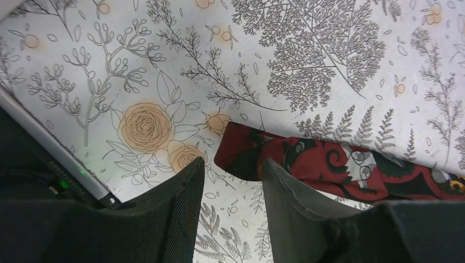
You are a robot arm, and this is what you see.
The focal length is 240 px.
### How close are the fingertips to the fabric at (347, 171), distance-wise, in cm? A rough figure will do. Say it as you would aloud.
Eleven centimetres.

